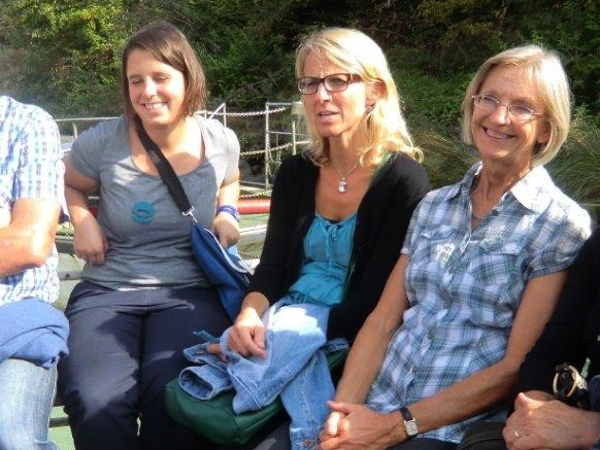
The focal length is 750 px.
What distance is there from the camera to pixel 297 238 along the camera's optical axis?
83.7 inches

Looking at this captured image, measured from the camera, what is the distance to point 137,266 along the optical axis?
2.26 meters

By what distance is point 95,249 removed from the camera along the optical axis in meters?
2.22

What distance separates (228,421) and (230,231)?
30.2 inches

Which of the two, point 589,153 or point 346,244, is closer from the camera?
point 346,244

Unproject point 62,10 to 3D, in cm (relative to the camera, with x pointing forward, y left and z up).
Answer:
(2409, 765, 689)

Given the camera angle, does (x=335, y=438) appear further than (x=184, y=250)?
No

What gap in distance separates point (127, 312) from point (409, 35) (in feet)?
42.9

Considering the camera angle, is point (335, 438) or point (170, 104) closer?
point (335, 438)

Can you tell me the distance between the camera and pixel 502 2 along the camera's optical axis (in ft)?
40.9

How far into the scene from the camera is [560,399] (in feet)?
4.91

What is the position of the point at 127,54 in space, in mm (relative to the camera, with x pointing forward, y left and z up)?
(2348, 542, 536)

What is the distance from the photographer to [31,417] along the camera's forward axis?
5.53 ft

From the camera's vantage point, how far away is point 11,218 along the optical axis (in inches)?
78.0

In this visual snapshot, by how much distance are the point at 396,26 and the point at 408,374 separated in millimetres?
13655

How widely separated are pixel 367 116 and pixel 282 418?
0.88 metres

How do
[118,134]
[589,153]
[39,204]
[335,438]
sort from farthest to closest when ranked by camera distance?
[589,153] → [118,134] → [39,204] → [335,438]

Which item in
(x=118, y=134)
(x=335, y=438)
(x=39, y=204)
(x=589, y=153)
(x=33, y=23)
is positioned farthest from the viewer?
(x=33, y=23)

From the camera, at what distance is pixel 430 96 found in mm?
11604

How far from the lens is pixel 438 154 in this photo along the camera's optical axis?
866 centimetres

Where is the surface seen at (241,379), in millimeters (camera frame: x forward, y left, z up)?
(1750, 138, -366)

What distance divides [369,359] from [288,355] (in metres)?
0.20

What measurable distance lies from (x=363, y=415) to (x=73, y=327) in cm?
89
